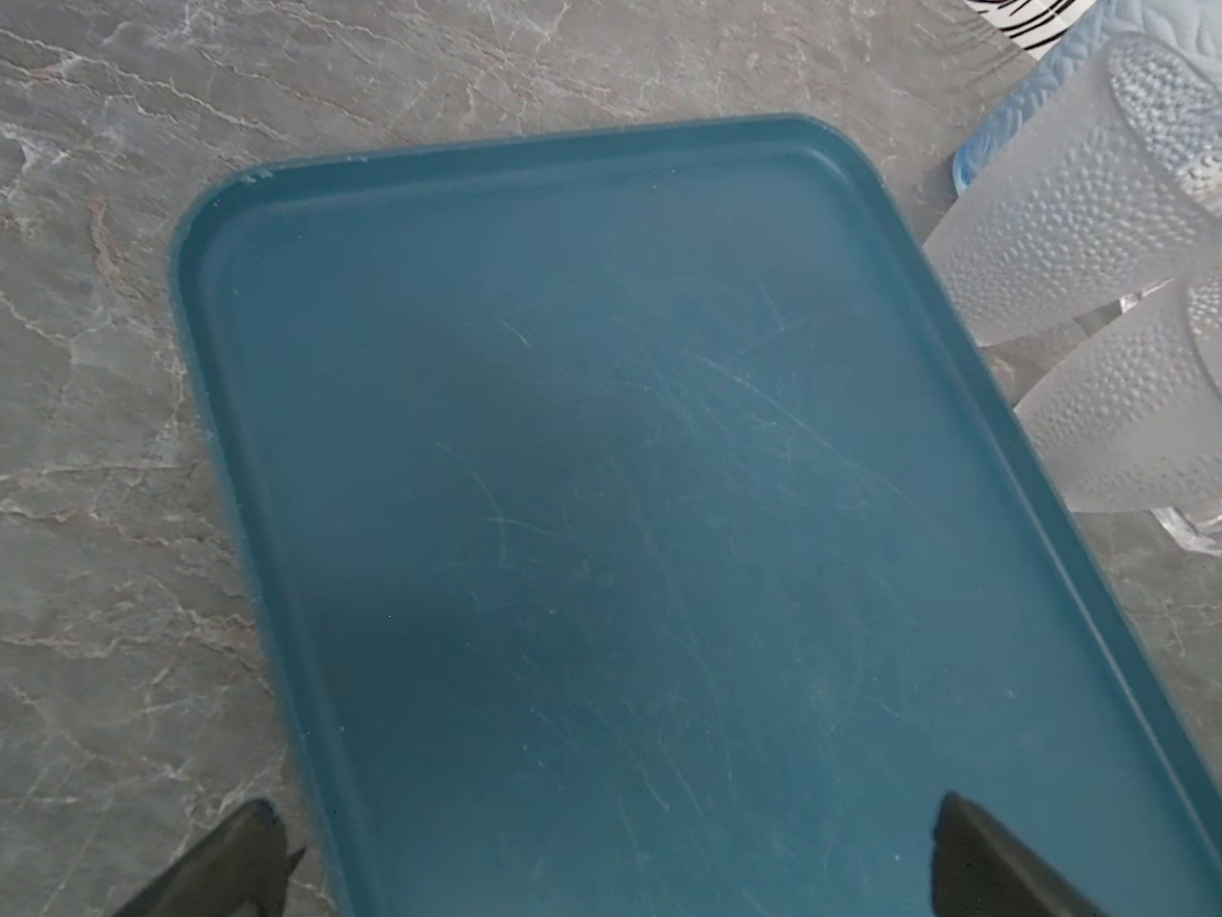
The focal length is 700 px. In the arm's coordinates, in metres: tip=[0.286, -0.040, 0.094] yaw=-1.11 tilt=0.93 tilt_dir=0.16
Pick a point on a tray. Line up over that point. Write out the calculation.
Tray: at (683, 593)
Going straight down, the gripper lands at: (466, 802)
Error right in the picture ≈ 0.061 m
Error up in the picture ≈ 0.051 m
Picture right, in the arm's axes = (cos(yaw), sin(yaw)) = (cos(-1.11), sin(-1.11)) = (0.445, -0.896)
Picture up, in the arm's axes = (-sin(yaw), cos(yaw)) = (0.896, 0.445)
Move = error right × picture right + error up × picture up = 0.061 × (0.445, -0.896) + 0.051 × (0.896, 0.445) = (0.073, -0.032) m
New position = tip + move = (0.286, -0.040) + (0.073, -0.032) = (0.359, -0.072) m
Length of the move = √(0.073² + (-0.032)²) = 0.080 m
Lined up already (within 0.02 m)? 0.080 ≥ 0.02, so no
